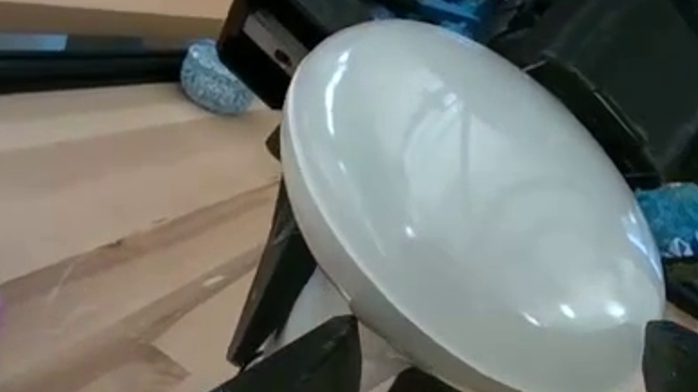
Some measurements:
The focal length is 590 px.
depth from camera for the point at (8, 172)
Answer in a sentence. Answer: The range from the camera to the point at (8, 172) is 0.353 metres.
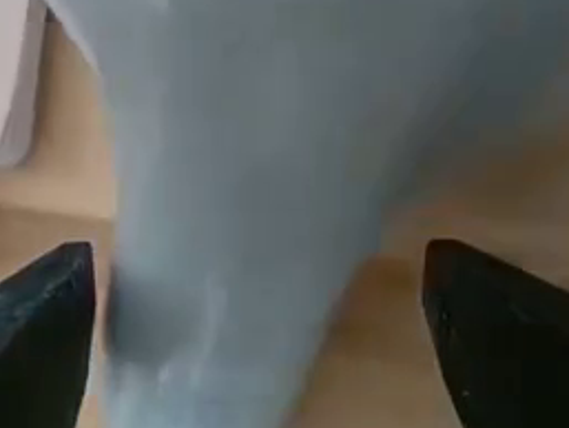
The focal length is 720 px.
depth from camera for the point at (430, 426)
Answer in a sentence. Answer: The range from the camera to the point at (430, 426) is 0.123 metres.
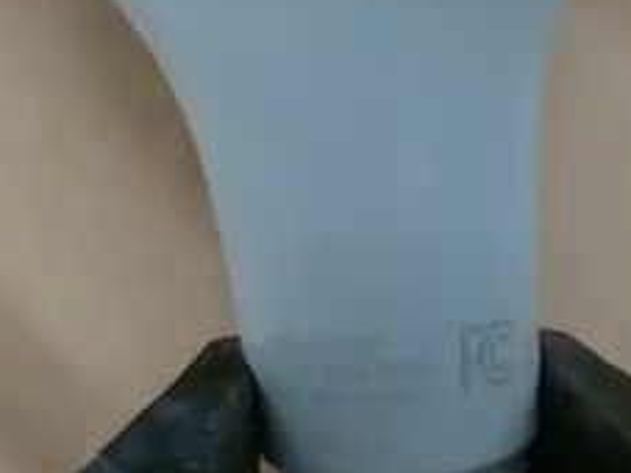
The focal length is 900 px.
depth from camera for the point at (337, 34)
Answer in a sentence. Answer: The range from the camera to the point at (337, 34) is 0.080 metres.
